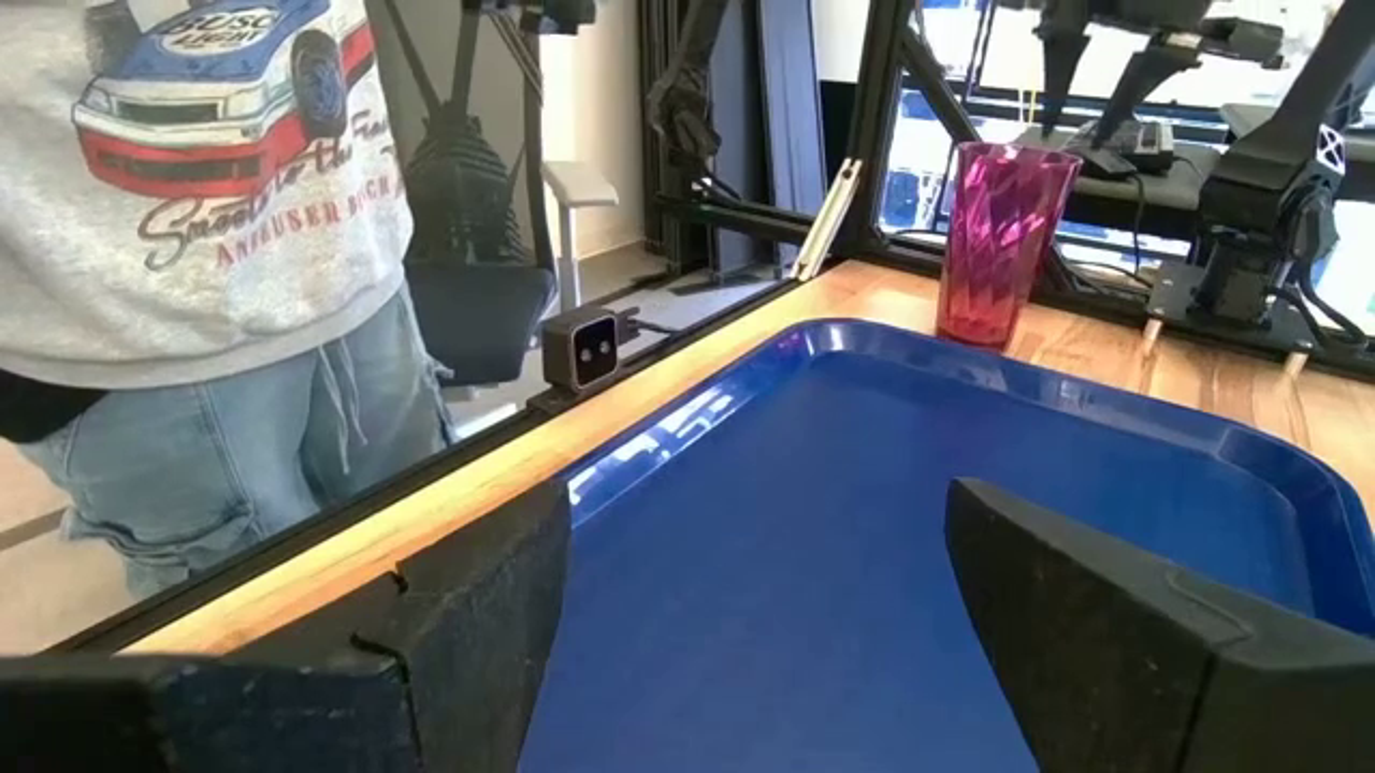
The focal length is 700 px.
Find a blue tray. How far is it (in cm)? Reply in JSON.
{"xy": [765, 647], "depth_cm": 30.0}
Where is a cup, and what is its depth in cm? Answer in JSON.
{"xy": [1015, 181], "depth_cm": 53.7}
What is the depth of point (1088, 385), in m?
0.494
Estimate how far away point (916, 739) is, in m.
0.264
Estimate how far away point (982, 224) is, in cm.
56.0
